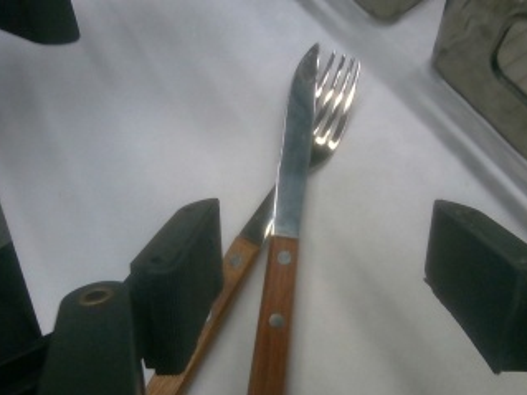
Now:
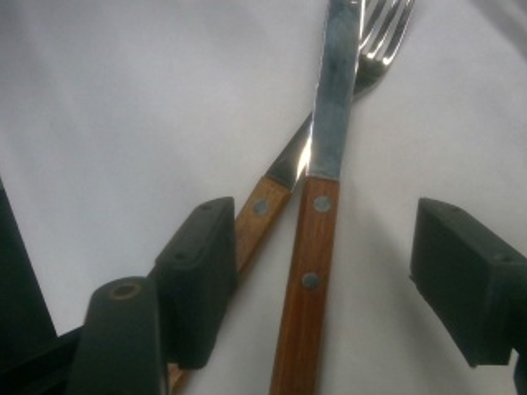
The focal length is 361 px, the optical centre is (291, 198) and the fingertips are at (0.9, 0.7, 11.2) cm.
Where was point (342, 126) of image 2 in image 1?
[300, 194]
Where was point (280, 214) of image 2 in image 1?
[251, 267]
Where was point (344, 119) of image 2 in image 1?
[301, 189]
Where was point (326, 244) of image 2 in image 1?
[289, 291]
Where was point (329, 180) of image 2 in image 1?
[290, 238]
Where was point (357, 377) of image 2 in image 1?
out of view
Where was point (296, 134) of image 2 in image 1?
[264, 201]
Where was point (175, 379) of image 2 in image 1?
out of view
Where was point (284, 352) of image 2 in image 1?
[255, 383]
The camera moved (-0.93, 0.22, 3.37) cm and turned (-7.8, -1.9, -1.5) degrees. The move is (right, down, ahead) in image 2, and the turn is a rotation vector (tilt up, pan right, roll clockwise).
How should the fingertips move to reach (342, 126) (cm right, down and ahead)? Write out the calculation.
In image 1: (300, 194)
Lens distortion: small
With the camera's turn undone = (300, 194) rotated by (7.8, 1.9, 1.5) degrees = (313, 145)
Disparity in x = 313 - 342 = -29 px
Pixels from centre = 313 - 291 = 22 px
Depth = (focal length · move right - pixels from centre · move ahead) / disparity = (361 · (-0.93) - 22 · 3.37) / (-29) = (-335.73 - 74.14) / (-29) = -409.87 / (-29) = 14.1 cm
Right of the camera = (x - centre x) · depth / focal length = (342 - 291) · 14.1 / 361 = 2.0 cm
Down from the camera = (y - centre y) · depth / focal length = (126 - 198) · 14.1 / 361 = -2.8 cm
From the fingertips = (right, down, depth) - fingertips = (2.0, -2.8, 14.1) - (0.9, 0.7, 11.2) = (1.1, -3.5, 2.9) cm
Would closing now pinch that exact spot? no
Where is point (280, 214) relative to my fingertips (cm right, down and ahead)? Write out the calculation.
In image 1: (251, 267)
Lens distortion: small
With the camera's turn undone = (251, 267) rotated by (7.8, 1.9, 1.5) degrees = (263, 216)
Disparity in x = 263 - 280 = -17 px
Pixels from centre = 263 - 291 = -28 px
Depth = (focal length · move right - pixels from centre · move ahead) / disparity = (361 · (-0.93) - (-28) · 3.37) / (-17) = (-335.73 - (-94.36)) / (-17) = -241.37 / (-17) = 14.2 cm
Right of the camera = (x - centre x) · depth / focal length = (280 - 291) · 14.2 / 361 = -0.4 cm
Down from the camera = (y - centre y) · depth / focal length = (214 - 198) · 14.2 / 361 = 0.6 cm
From the fingertips = (right, down, depth) - fingertips = (-0.4, 0.6, 14.2) - (0.9, 0.7, 11.2) = (-1.3, -0.1, 3.0) cm
Would closing now pinch that exact spot? no
